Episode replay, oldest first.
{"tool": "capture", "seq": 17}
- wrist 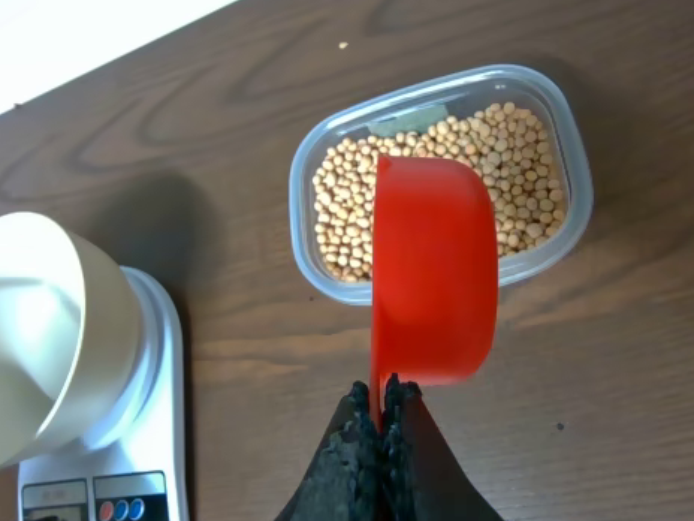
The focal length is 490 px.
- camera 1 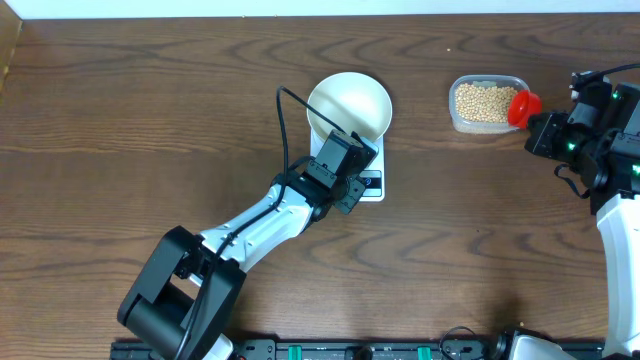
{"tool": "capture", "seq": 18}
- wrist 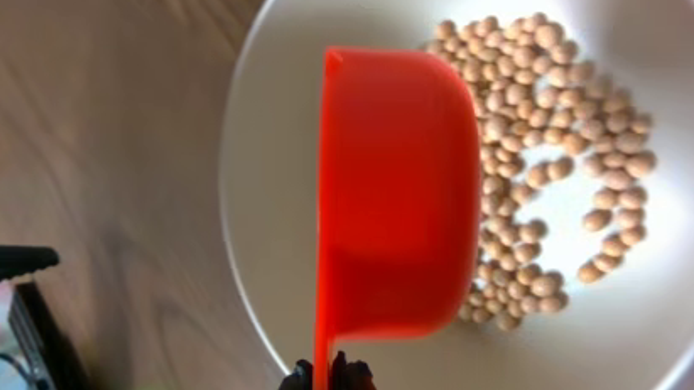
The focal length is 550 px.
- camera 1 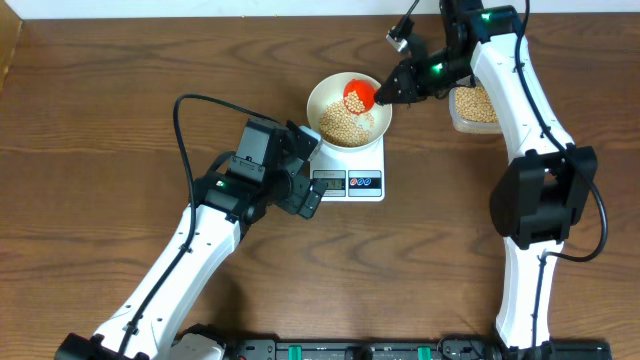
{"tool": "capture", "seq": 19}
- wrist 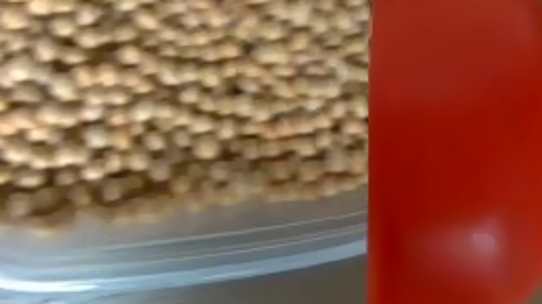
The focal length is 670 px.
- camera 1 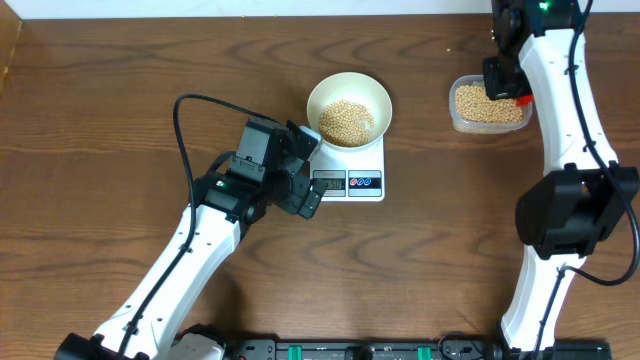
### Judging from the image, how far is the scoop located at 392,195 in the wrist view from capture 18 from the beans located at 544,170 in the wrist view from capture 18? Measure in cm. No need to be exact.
~12 centimeters

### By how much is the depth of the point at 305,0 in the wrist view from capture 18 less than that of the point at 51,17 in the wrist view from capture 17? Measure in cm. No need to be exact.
26 centimeters

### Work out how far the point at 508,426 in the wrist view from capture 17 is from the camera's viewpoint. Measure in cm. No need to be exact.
~28 centimeters

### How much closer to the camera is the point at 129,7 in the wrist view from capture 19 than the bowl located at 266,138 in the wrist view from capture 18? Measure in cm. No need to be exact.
3 centimeters

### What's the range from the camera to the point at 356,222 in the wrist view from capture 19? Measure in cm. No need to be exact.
~20 centimeters

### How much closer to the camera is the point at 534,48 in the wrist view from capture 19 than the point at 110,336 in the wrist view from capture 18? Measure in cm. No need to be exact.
41 centimeters

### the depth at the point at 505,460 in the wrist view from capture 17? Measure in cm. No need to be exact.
~27 centimeters

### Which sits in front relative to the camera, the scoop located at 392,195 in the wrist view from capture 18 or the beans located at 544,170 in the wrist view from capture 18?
the scoop

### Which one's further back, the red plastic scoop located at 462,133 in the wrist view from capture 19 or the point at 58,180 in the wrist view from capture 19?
the point at 58,180 in the wrist view from capture 19

